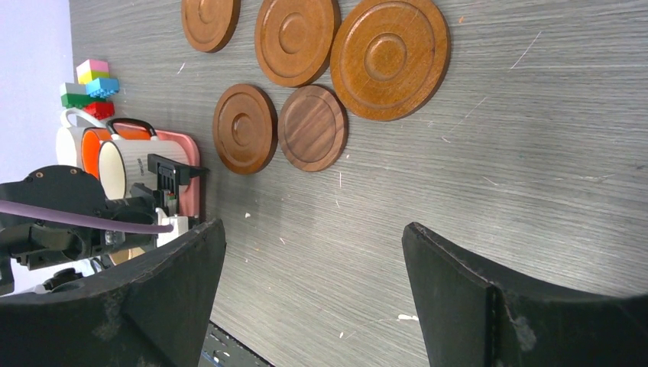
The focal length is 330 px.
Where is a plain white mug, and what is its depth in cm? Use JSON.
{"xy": [124, 153], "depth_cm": 41.1}
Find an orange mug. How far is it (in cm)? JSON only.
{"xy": [91, 156], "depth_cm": 49.0}
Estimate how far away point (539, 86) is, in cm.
22.9
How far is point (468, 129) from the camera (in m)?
0.260
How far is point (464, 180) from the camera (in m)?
0.267
